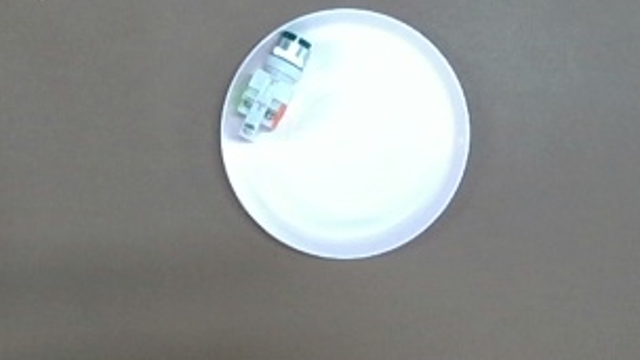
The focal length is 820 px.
Query: From this photo, how wide is the plate seen at (361,165)?
Result: 18.4 cm
Query: So how far away from us is the plate seen at (361,165) in this picture?
Result: 62.2 cm
